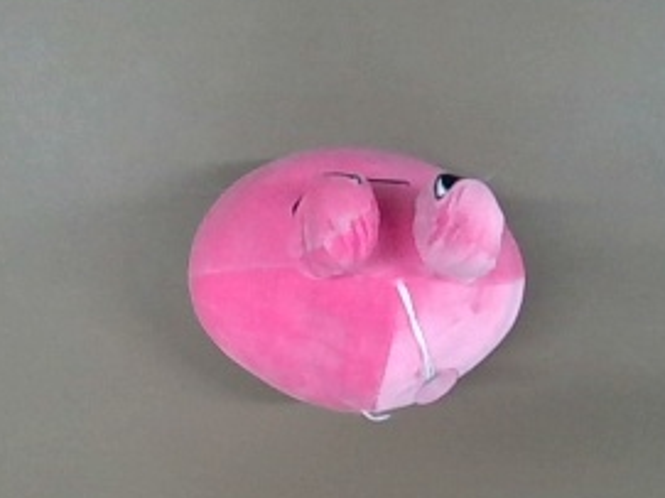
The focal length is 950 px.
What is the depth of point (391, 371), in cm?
49.7
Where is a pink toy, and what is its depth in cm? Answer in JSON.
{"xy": [357, 285], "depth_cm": 47.5}
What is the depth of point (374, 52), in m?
0.608
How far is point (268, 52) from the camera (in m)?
0.604
